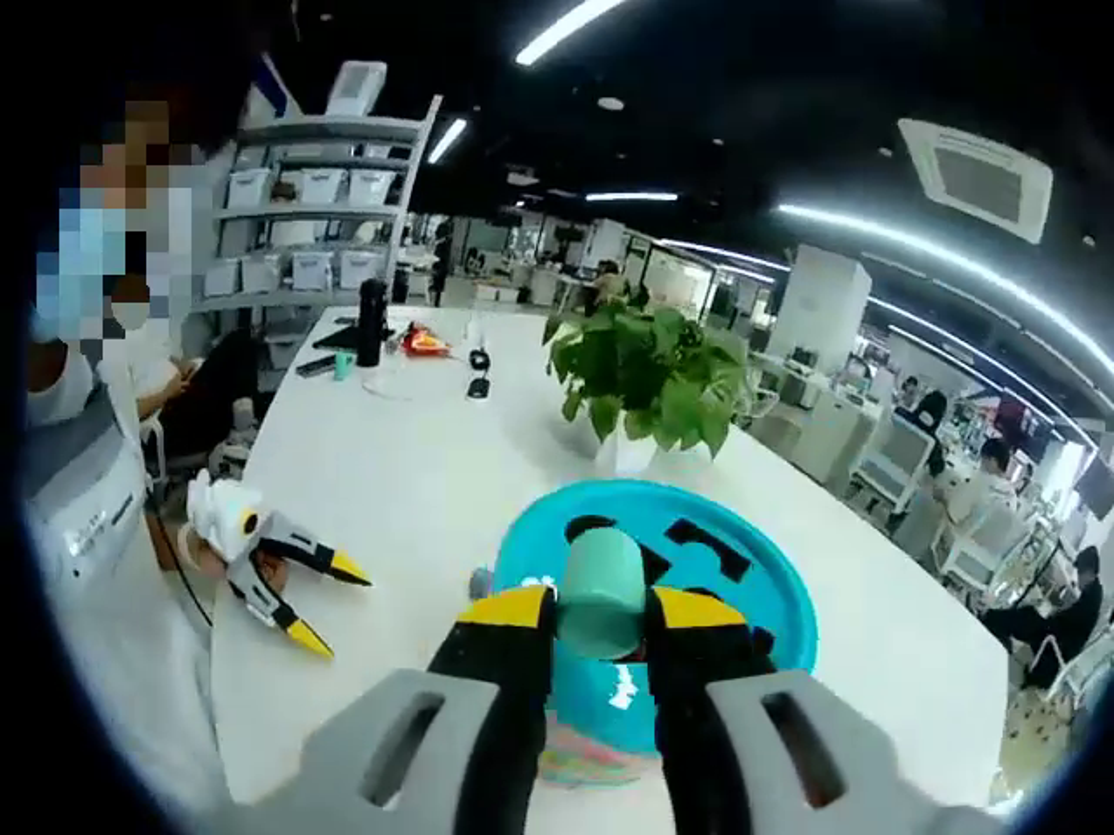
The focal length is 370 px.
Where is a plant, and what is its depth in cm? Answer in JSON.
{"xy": [651, 366], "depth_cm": 55.2}
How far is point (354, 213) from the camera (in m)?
1.558
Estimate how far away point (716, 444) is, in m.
0.543
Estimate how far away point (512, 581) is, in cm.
16.6
